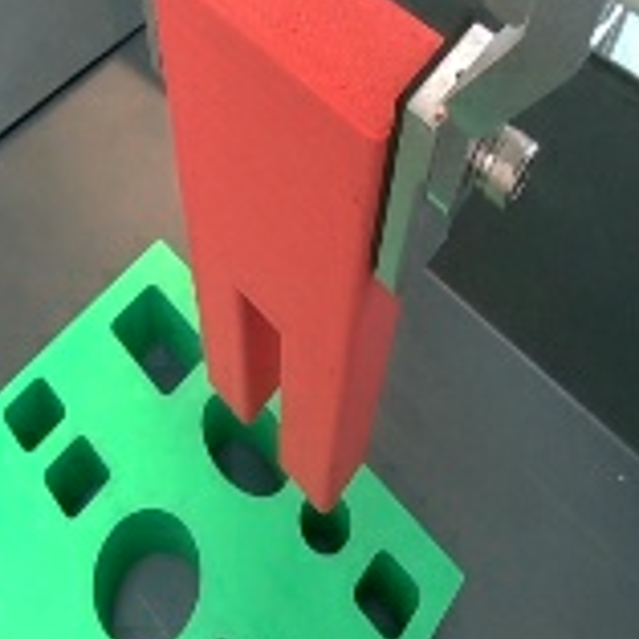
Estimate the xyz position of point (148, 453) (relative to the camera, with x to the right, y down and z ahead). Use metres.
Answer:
(-0.091, 0.053, 0.333)

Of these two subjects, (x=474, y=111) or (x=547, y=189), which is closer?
(x=474, y=111)

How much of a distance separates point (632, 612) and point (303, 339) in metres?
0.300

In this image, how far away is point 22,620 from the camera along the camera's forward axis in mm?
291

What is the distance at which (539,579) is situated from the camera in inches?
14.93

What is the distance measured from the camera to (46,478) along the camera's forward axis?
1.061ft

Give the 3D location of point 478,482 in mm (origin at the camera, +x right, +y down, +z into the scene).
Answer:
(95, 73, 400)

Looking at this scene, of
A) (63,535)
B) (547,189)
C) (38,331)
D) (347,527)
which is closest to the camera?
(63,535)

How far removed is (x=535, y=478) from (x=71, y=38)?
43.4 cm

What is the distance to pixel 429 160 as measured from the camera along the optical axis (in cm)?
10.7

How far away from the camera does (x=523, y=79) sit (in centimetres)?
9.6

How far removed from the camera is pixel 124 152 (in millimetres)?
484

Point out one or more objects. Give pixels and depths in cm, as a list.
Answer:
- green block (95, 563): 30.6 cm

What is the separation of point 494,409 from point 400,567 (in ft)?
0.433

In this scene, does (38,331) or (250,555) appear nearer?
(250,555)

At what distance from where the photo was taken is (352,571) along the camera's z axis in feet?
1.045

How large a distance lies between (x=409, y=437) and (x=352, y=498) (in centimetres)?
8.5

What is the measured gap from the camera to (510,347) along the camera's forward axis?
0.444 m
